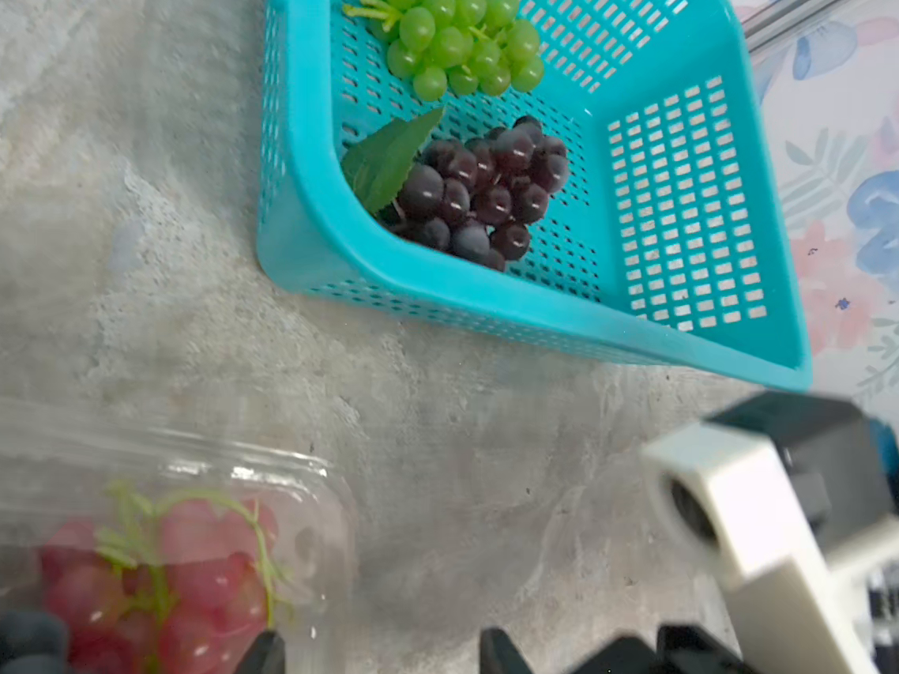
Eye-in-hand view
Operator: gripper pushed 0.29 m where it points... still short of the leaf seen at (389, 156)?
Robot: no
Operator: My fingers vs the leaf seen at (389, 156): how far apart, left to right? Use m. Use signs: + is left.
Robot: -0.002
Operator: Is moving up or moving down in the wrist cam view what aims the gripper at the leaf seen at (389, 156)?
Robot: up
